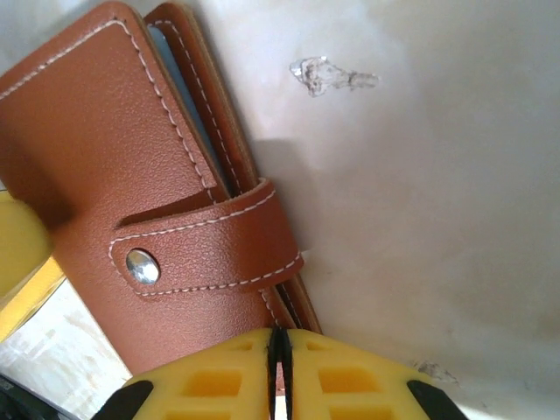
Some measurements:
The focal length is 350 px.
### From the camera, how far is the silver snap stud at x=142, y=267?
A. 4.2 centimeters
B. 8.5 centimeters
B

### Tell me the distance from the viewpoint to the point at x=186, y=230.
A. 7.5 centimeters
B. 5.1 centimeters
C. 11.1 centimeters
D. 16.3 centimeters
A

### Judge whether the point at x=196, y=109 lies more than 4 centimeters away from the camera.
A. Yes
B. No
A

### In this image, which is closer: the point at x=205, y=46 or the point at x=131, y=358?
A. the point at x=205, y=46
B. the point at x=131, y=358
A

